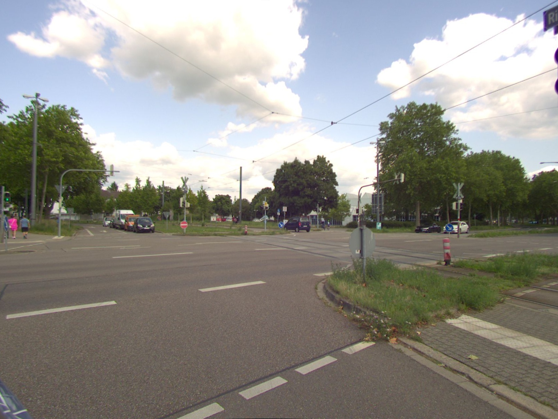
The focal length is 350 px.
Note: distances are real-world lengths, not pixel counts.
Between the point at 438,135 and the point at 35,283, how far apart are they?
5272 cm

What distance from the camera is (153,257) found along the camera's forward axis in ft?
40.2

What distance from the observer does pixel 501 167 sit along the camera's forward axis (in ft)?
265

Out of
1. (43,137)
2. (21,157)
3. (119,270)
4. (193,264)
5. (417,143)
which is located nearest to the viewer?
(119,270)

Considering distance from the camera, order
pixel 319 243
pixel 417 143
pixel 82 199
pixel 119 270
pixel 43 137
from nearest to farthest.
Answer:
1. pixel 119 270
2. pixel 319 243
3. pixel 43 137
4. pixel 417 143
5. pixel 82 199

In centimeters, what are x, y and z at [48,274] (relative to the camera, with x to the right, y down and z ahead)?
(-584, 160, 865)

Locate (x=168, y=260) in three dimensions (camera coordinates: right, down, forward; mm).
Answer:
(-3647, 1640, 11356)

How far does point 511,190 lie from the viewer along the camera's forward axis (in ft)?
257

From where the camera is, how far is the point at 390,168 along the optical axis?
4726 cm

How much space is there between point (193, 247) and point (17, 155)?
26.9 meters

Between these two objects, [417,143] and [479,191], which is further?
[479,191]

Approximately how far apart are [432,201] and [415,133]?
18.1 m

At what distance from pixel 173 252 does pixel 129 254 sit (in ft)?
5.46

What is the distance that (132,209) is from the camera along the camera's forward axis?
173ft

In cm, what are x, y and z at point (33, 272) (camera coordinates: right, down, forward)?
(-640, 159, 888)

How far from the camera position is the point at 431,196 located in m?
51.7

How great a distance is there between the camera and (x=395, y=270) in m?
8.33

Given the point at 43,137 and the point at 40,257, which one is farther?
the point at 43,137

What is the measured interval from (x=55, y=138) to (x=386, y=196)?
4606 centimetres

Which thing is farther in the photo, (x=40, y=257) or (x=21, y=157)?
(x=21, y=157)

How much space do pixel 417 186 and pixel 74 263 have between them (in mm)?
44025

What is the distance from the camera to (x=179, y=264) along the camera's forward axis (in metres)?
10.4

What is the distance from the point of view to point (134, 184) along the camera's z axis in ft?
175
